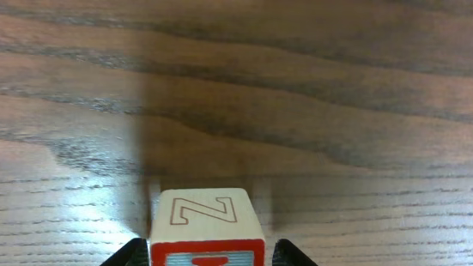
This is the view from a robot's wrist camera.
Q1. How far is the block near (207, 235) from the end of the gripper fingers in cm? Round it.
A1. Approximately 3 centimetres

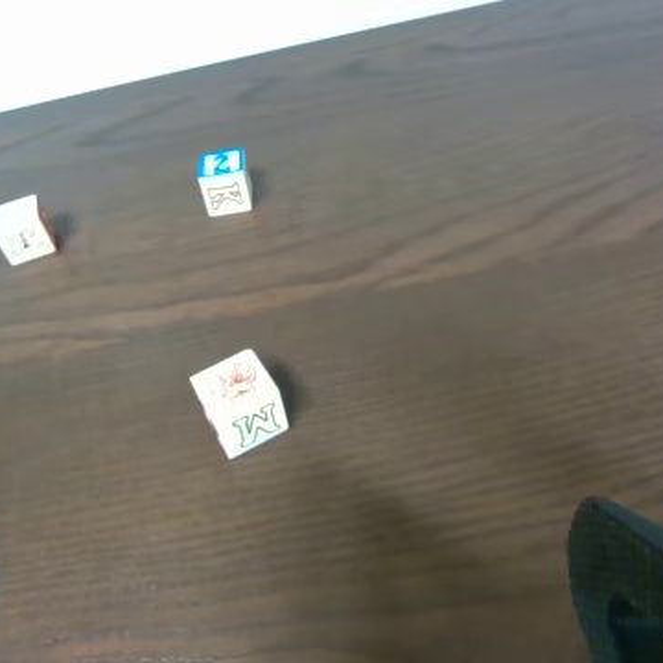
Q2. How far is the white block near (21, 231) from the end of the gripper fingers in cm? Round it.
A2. Approximately 34 centimetres

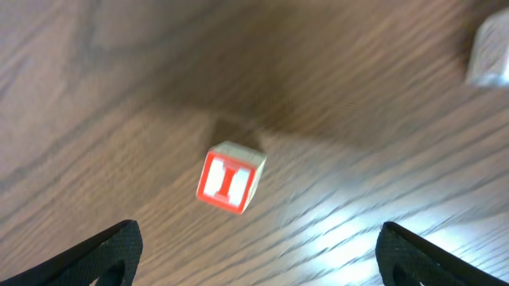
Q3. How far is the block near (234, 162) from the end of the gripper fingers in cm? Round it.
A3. Approximately 5 centimetres

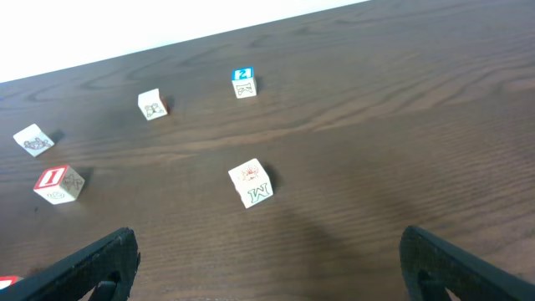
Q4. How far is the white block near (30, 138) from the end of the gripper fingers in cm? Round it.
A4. Approximately 42 centimetres

